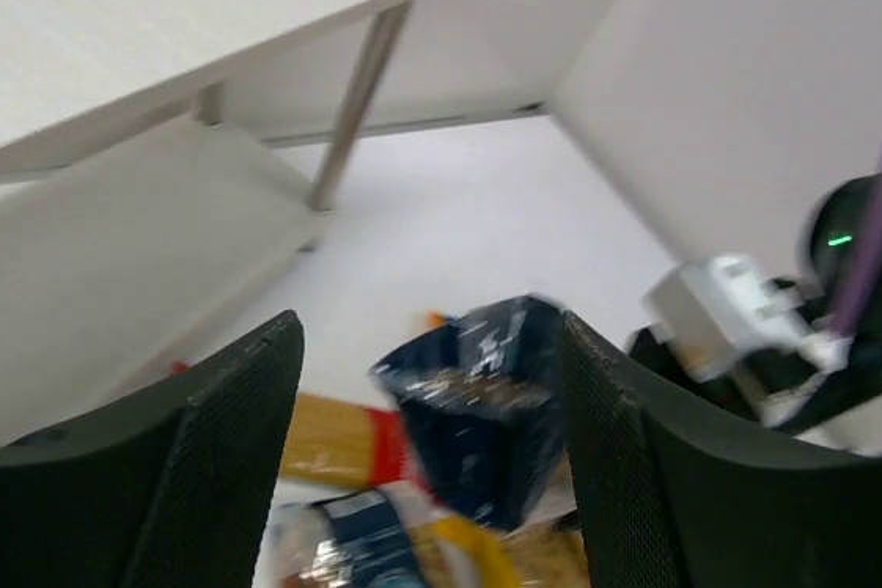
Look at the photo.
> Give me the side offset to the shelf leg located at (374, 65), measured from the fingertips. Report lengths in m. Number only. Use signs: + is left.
0.061
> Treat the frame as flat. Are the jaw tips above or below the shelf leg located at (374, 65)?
below
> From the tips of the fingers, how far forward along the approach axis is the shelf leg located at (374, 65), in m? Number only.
0.371
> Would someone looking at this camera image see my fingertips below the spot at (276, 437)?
no
